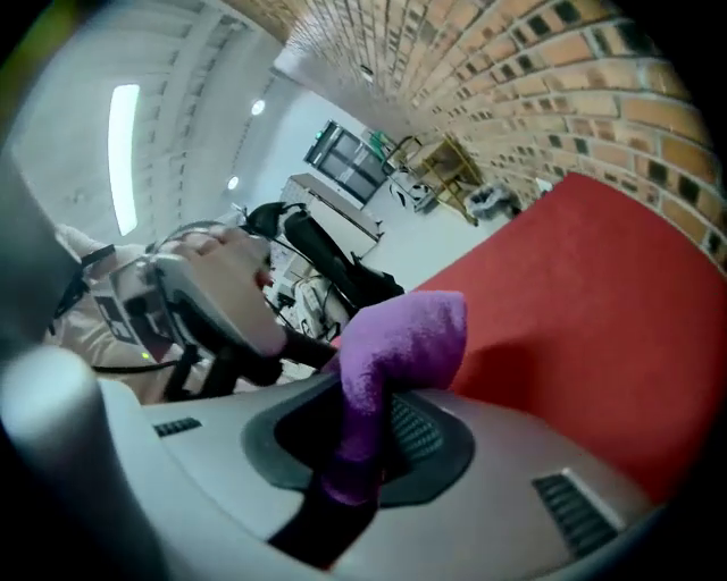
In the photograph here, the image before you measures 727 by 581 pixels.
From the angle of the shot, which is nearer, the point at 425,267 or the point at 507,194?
the point at 507,194

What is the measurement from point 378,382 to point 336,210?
248.0 centimetres

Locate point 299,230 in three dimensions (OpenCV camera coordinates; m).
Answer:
(-0.221, -0.197, 0.564)

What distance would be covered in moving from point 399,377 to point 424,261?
1573 mm

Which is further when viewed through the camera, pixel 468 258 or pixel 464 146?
pixel 464 146

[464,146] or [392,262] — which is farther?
[392,262]

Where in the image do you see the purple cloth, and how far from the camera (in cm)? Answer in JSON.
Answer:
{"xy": [399, 335], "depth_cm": 9.8}

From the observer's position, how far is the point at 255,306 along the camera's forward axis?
0.089m

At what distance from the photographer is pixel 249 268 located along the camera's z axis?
9.9 centimetres

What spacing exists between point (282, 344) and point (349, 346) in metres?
0.041

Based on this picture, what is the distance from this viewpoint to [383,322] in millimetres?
103

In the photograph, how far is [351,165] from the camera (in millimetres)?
4073

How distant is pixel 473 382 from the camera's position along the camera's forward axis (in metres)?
0.139

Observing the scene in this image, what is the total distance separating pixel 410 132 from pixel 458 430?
2.462 metres

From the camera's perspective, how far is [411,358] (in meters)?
0.093

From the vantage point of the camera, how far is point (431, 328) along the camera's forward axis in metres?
0.100

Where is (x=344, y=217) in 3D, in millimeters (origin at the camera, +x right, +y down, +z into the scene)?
(-247, -984, 2307)

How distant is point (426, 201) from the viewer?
1.773 m
